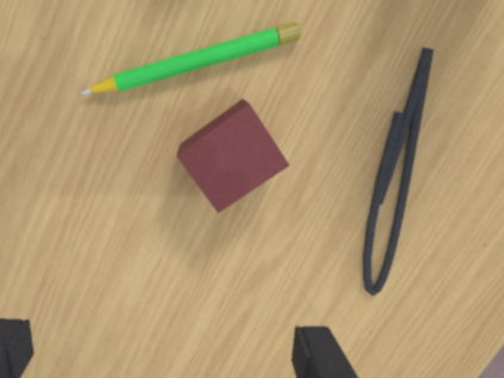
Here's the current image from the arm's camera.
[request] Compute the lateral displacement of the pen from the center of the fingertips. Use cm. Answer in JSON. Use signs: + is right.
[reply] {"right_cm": 1.0}
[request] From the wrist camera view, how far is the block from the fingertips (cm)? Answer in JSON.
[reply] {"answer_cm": 10.6}
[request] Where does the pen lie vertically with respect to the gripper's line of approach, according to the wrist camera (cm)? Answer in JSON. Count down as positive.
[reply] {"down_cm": -7.7}
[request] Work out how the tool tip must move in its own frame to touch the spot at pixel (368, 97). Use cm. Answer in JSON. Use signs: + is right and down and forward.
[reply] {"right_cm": 9.9, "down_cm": -5.8, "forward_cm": 13.4}
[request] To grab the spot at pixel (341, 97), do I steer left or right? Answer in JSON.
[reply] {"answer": "right"}
